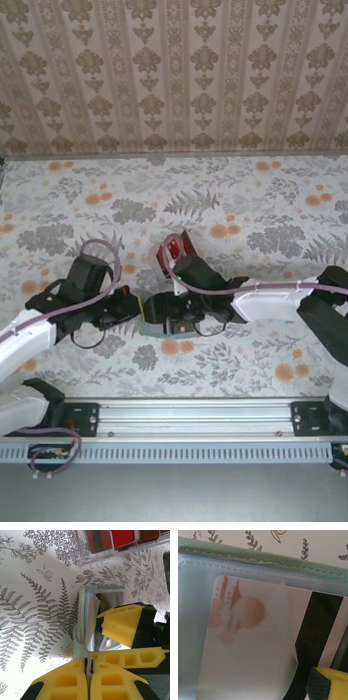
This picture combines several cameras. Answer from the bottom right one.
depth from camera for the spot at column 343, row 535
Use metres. approx. 0.099m
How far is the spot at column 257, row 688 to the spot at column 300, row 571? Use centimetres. approx. 5.2cm
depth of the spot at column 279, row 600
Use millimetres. approx. 81mm
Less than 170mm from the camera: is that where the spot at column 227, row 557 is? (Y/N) Y
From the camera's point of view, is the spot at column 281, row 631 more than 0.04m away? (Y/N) Y
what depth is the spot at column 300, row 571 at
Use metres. approx. 0.078m
